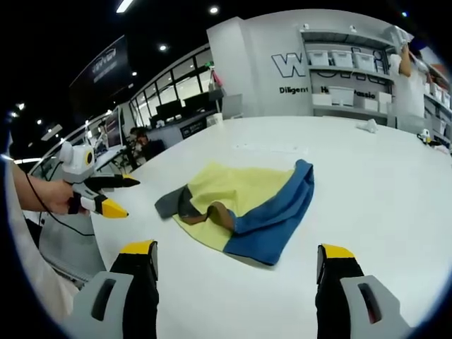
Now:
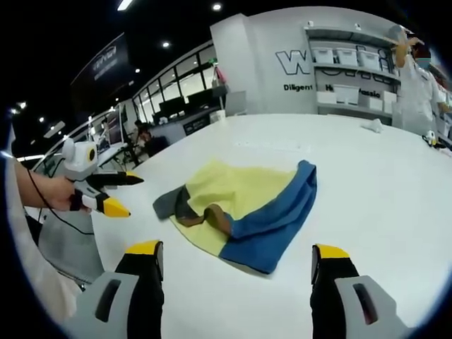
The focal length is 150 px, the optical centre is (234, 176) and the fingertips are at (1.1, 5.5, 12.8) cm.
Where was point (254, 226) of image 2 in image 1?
[256, 222]
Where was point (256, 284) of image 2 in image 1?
[260, 276]
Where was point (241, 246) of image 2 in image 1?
[244, 240]
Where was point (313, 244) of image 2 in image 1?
[319, 244]
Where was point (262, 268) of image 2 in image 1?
[265, 260]
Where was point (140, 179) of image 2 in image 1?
[136, 181]
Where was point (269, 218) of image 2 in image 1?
[270, 213]
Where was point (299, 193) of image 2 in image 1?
[298, 190]
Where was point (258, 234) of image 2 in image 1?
[260, 229]
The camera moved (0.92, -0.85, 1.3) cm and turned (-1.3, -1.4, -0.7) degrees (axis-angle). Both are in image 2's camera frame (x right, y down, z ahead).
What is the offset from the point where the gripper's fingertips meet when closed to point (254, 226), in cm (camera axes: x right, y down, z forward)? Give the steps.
Match in image 1: (256, 222)
Lens distortion: small
With the camera's turn undone = (256, 222) rotated by (1.3, 1.4, 0.7) degrees = (259, 219)
Shift in y = 219 - 226 = -7 px, too small to triangulate
Estimated depth ≈ 22.3 cm
Right of the camera ≈ 3.1 cm
Down from the camera ≈ 7.8 cm
From the fingertips = (right, down, depth) - fingertips = (3.1, 7.8, 22.3) - (1.1, 5.5, 12.8) = (2.0, 2.3, 9.5) cm
Between the fingers? no
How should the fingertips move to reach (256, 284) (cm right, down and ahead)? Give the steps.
Match in image 1: (260, 276)
Lens distortion: too large to triangulate
Estimated depth ≈ 15.5 cm
Right of the camera ≈ 2.9 cm
Down from the camera ≈ 13.8 cm
From the fingertips = (right, down, depth) - fingertips = (2.9, 13.8, 15.5) - (1.1, 5.5, 12.8) = (1.8, 8.3, 2.7) cm
Between the fingers? no
